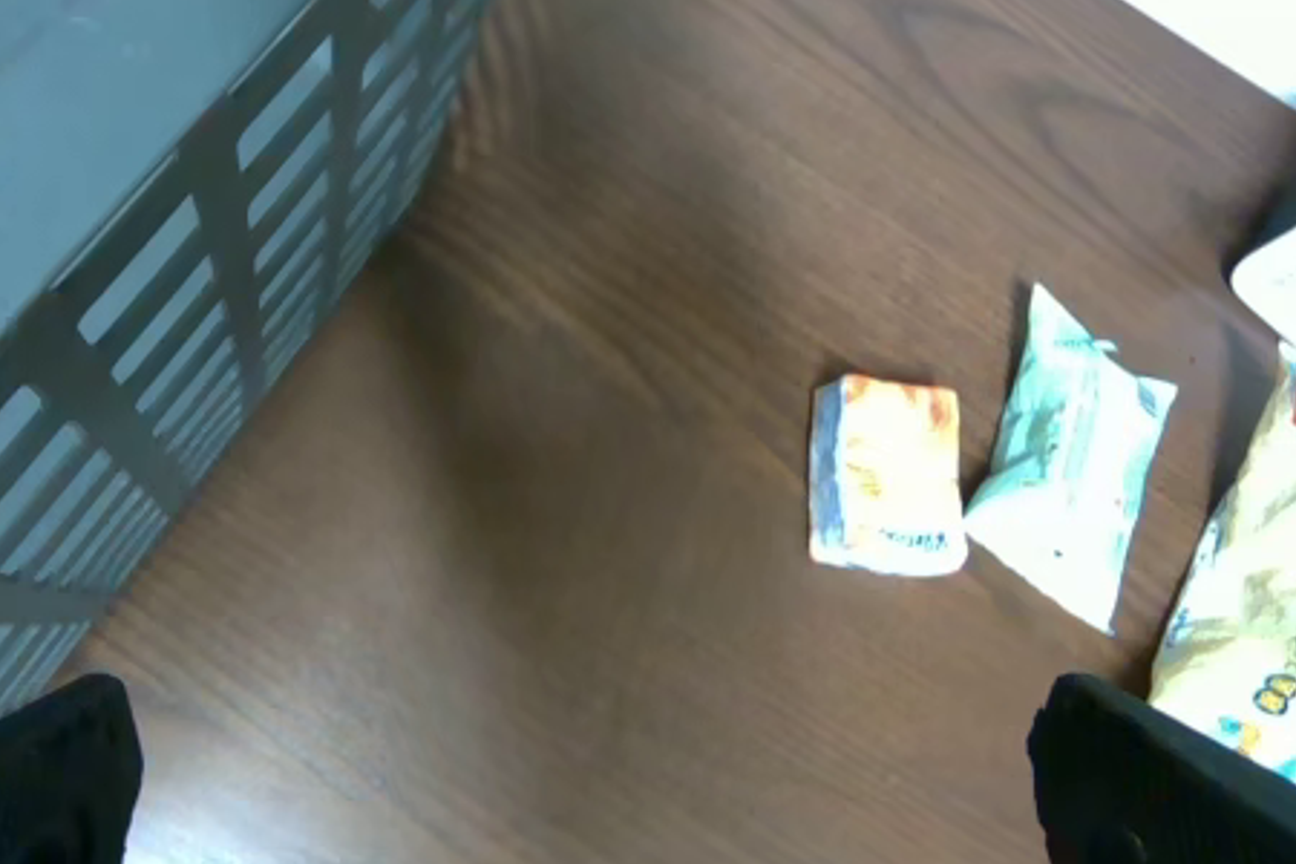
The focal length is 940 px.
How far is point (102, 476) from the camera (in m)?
0.18
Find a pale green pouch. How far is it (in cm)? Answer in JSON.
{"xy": [1052, 511], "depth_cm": 36.3}
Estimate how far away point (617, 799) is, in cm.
33.3
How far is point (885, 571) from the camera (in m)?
0.36
